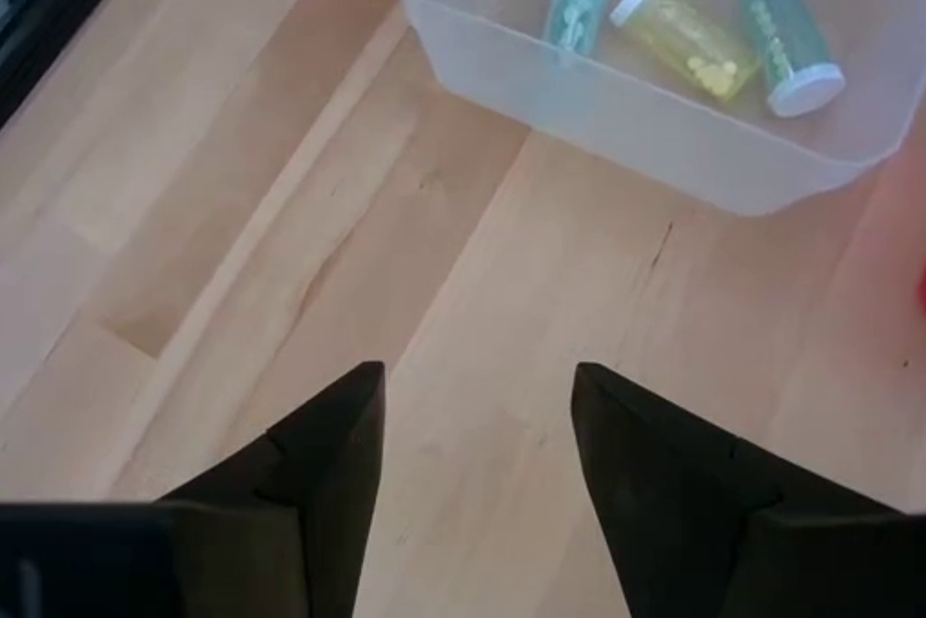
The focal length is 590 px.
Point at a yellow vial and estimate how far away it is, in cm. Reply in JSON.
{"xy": [687, 39], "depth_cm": 27.1}
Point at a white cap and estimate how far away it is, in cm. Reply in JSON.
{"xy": [808, 89], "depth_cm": 24.1}
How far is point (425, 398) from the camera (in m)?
0.241
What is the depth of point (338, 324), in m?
0.252
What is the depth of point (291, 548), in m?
0.061
